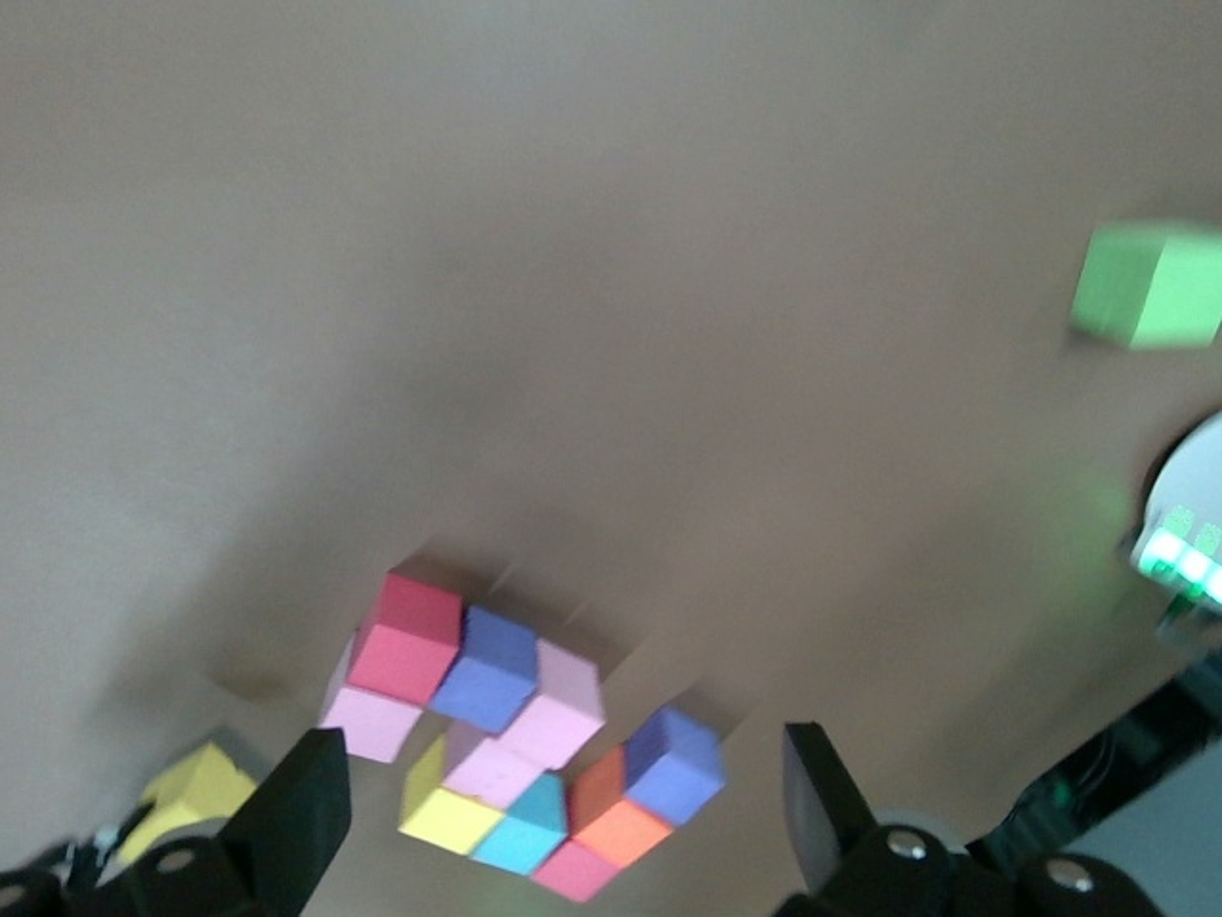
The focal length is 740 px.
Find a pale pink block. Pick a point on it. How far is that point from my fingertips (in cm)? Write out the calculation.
Where the fingertips would meet: at (566, 730), depth: about 16.4 cm
Pale pink block: at (485, 772), depth: about 57.9 cm
Forward = object depth - fingertip depth = 57.9 - 16.4 = 41.5 cm
Right of the fingertips: about -9.1 cm
Down from the fingertips: about 18.5 cm
Total distance = sqrt(forward^2 + right^2 + down^2) = sqrt(41.5^2 + (-9.1)^2 + 18.5^2) = 46.3 cm
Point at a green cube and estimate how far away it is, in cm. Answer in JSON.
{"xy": [1152, 276], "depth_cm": 45.8}
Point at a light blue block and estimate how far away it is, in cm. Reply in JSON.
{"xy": [531, 830], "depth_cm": 61.6}
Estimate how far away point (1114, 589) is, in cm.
65.8
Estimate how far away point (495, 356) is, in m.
0.486
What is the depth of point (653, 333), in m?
0.492
